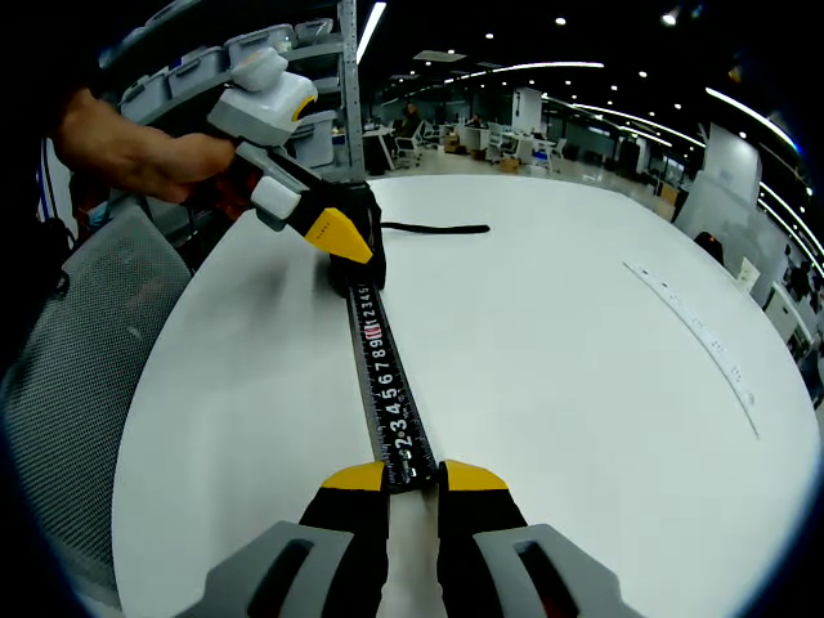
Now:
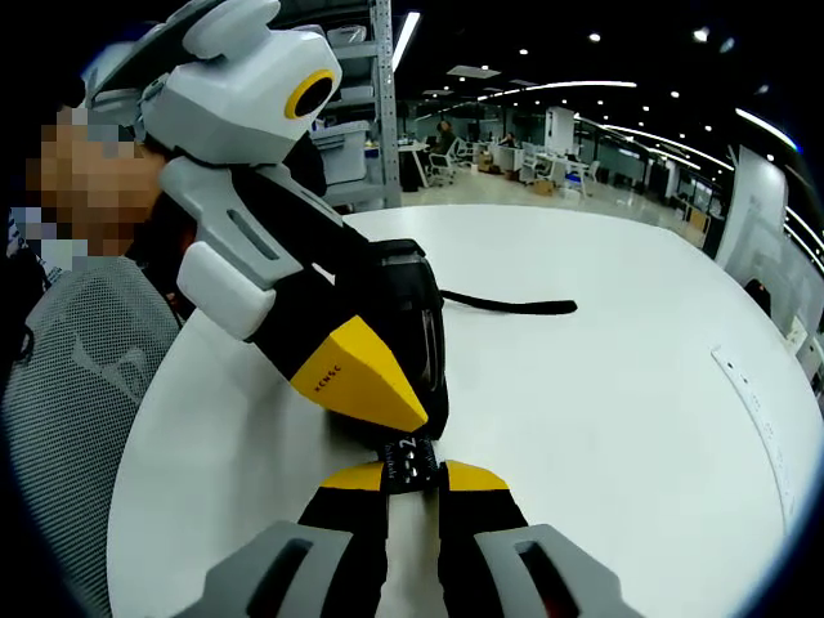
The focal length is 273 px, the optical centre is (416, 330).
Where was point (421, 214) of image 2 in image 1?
[385, 184]
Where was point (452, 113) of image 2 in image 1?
[419, 97]
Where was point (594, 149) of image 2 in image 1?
[562, 128]
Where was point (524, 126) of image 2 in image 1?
[491, 107]
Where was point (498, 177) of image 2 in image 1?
[465, 157]
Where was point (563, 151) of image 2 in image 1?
[529, 129]
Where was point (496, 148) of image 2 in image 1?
[462, 129]
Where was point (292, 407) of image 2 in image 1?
[289, 291]
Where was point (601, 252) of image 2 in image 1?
[529, 202]
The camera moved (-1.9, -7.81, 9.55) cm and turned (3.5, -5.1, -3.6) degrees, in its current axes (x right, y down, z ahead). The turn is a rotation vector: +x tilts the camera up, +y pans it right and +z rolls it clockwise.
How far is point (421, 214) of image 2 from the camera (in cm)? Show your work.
Match in image 1: (385, 184)
Lens distortion: too large to triangulate
Estimated depth ≈ 44.4 cm
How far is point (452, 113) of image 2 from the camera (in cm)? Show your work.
Match in image 1: (419, 97)
Lens distortion: too large to triangulate
Estimated depth ≈ 441.5 cm
